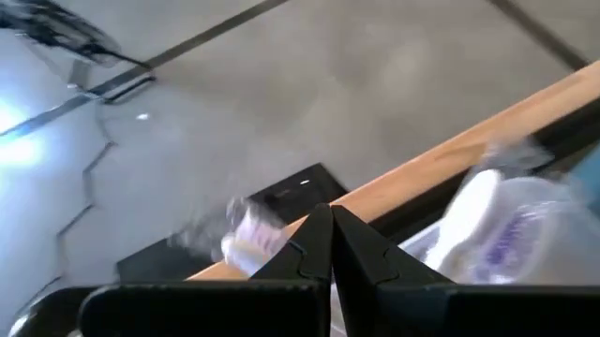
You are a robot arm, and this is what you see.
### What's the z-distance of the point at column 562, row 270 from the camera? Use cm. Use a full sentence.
In camera coordinates, the point at column 562, row 270 has a depth of 11.9cm.

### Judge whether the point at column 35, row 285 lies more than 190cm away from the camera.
No

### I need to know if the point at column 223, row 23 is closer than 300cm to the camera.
Yes

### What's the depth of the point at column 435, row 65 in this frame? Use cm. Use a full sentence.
The distance between the lens and the point at column 435, row 65 is 124.6cm.

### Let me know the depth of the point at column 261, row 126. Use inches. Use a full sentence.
The point at column 261, row 126 appears at a camera distance of 50.4in.

